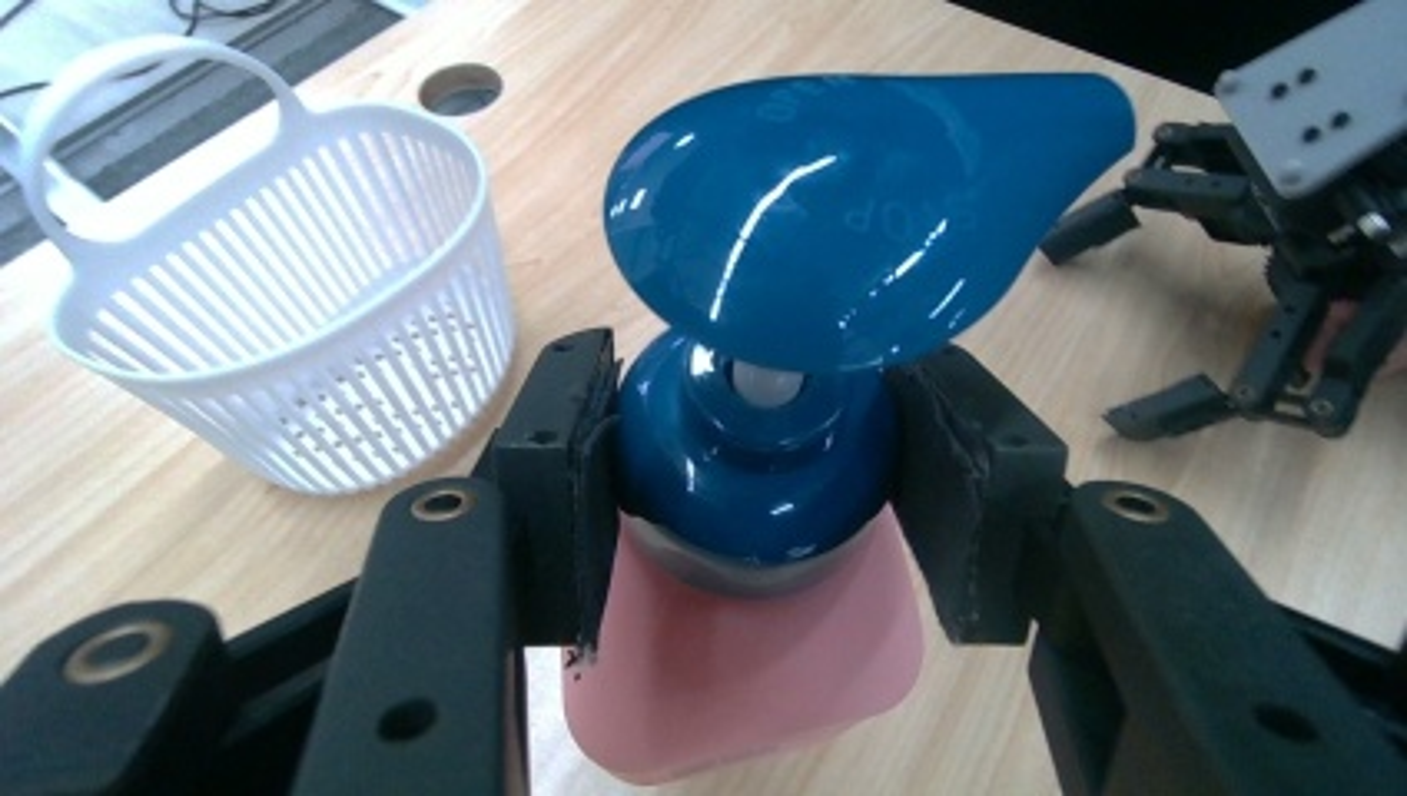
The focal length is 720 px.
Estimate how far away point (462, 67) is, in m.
0.442
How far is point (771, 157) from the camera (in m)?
0.062
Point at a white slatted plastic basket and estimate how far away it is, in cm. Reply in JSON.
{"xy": [283, 313], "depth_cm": 29.8}
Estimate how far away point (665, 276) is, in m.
0.064
